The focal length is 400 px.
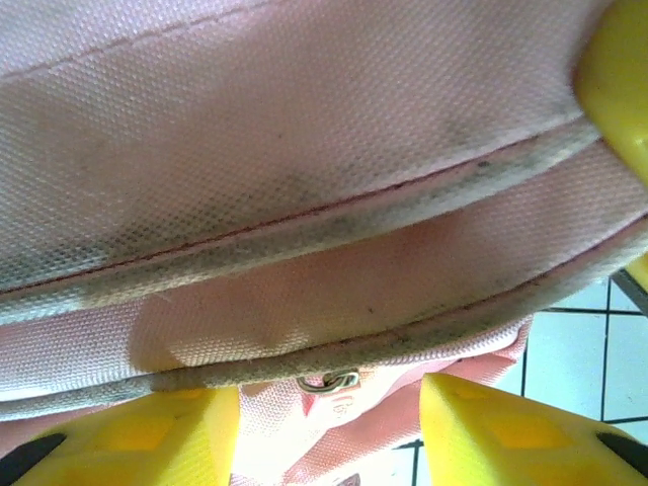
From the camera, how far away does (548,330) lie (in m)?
0.335

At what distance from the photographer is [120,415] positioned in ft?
0.229

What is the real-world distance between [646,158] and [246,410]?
91mm

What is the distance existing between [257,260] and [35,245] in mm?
36

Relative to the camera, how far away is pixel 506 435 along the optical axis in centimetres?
7.1

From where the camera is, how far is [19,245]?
0.208ft

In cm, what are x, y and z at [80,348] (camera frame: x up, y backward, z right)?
(-1.8, -6.8, -4.2)

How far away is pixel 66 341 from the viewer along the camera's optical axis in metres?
0.069

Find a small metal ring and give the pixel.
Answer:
[329,381]

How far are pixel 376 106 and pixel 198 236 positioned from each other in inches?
1.28

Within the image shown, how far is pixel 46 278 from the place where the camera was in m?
0.065

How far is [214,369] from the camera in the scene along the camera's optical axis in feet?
0.233

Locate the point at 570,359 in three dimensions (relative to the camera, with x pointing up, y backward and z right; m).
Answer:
(-0.100, -0.345, 0.216)

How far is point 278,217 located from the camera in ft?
0.198

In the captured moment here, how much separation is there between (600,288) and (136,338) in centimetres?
40.8
